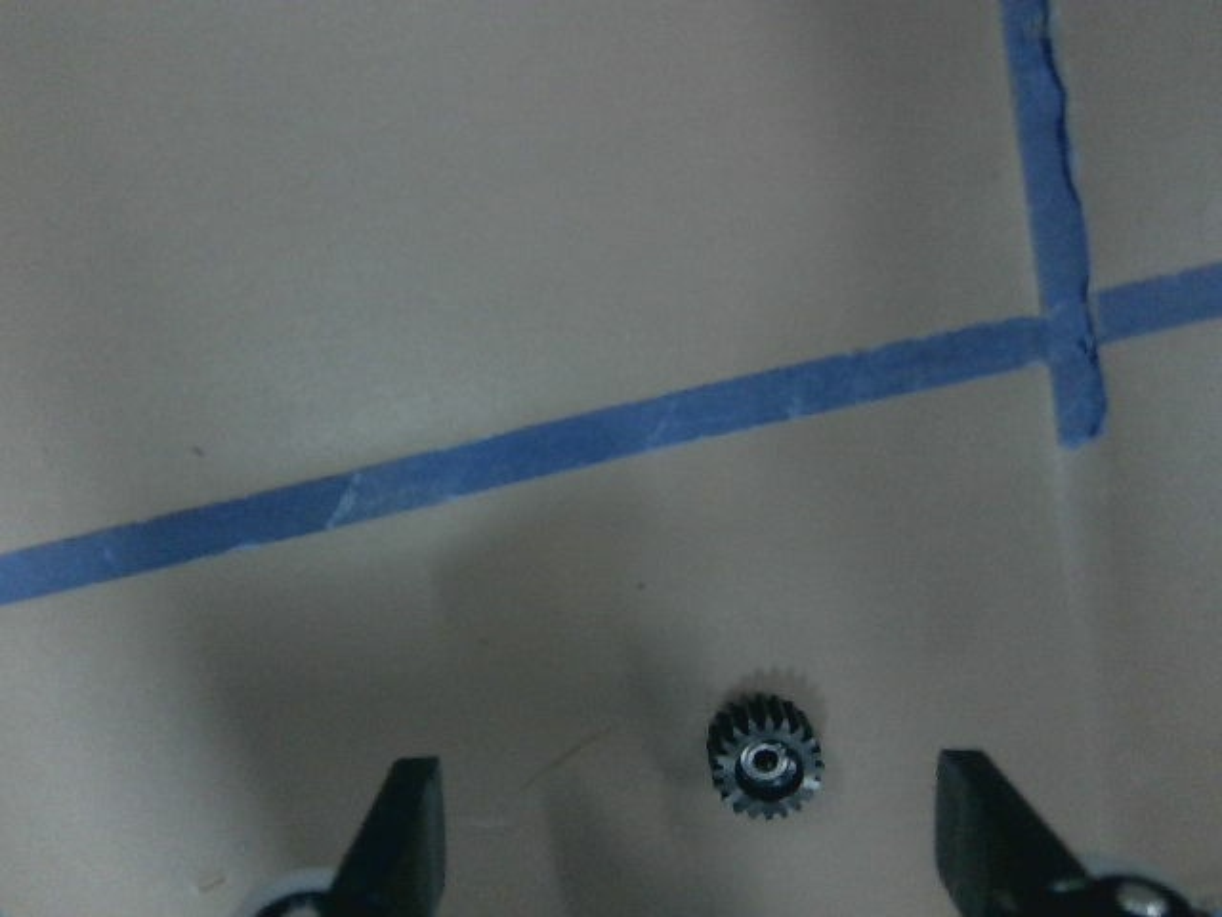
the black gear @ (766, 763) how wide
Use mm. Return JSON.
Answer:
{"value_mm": 22}
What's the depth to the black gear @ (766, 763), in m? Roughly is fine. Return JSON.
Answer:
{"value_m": 0.18}
